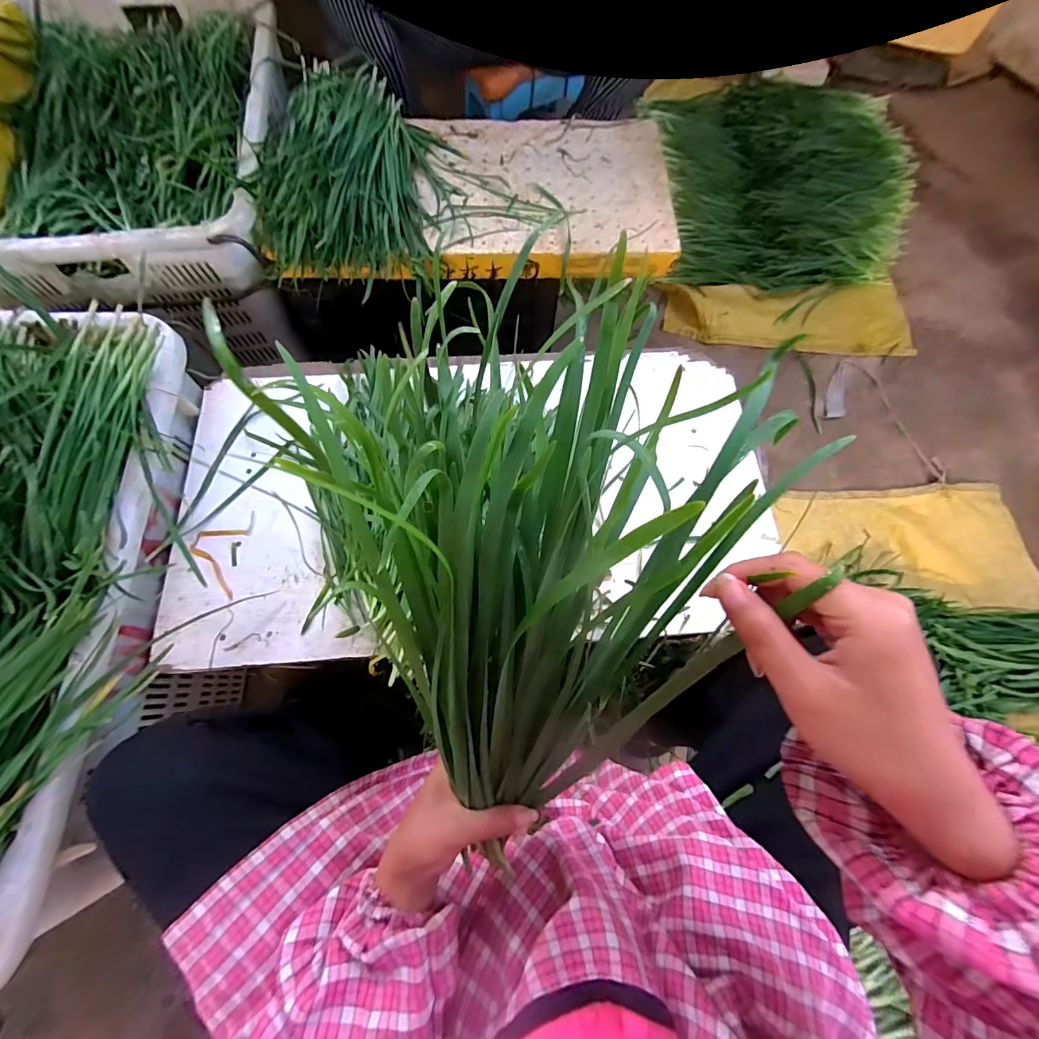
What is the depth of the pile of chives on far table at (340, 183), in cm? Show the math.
Edge pixels: (340, 66), (340, 276)
True span ≈ 32.7 cm
Span in the image = 276 − 66 = 210 px
Focal length ≈ 440 px
Depth = focal length × true span ÷ span in the image = 440 × 32.7 ÷ 210 = 68.5 cm
